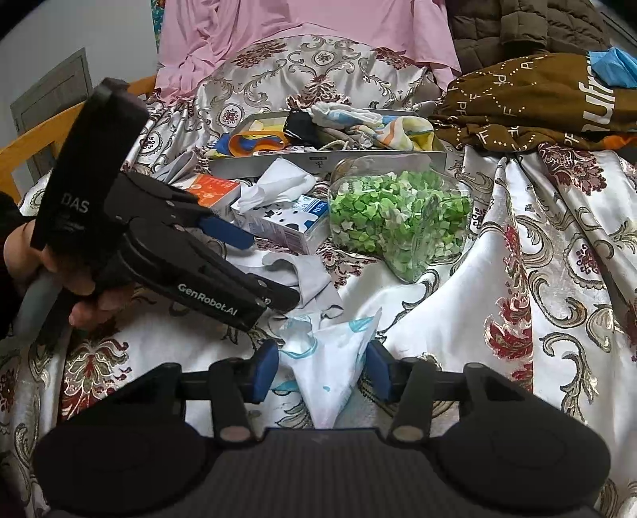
1. Please tell me the depth of the spot at column 501, row 59 as seen from the camera.
A) 28 cm B) 16 cm C) 50 cm
C)
2. The spot at column 317, row 97 vs the spot at column 223, row 169: how much deeper into the scene is the first?
A) 19 cm B) 29 cm
A)
3. Please report the distance between the lens and the spot at column 292, row 403.
A) 14 cm B) 55 cm C) 28 cm D) 108 cm
A)
4. Can you tell how far the spot at column 489, row 289 is from the camera?
A) 43 cm B) 91 cm C) 20 cm
C)
5. how far away is the spot at column 317, row 97 from the spot at column 292, row 403
A) 66 cm B) 39 cm
A)
6. Is the spot at column 467, row 499 or is the spot at column 238, row 197 the farther one from the camera?
A) the spot at column 467, row 499 B) the spot at column 238, row 197
B)
7. Estimate the real-world distance between the spot at column 489, row 289 and the spot at column 238, row 197.
A) 28 cm B) 7 cm C) 11 cm D) 18 cm
A)
